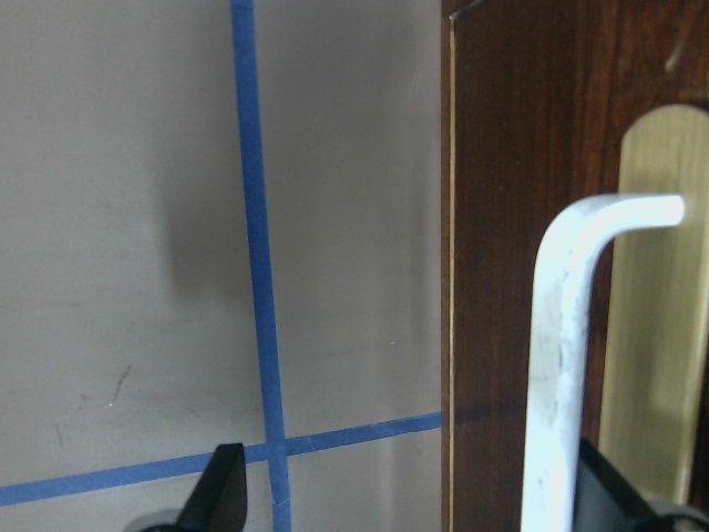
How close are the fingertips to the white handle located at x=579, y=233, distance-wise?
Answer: approx. 0.085m
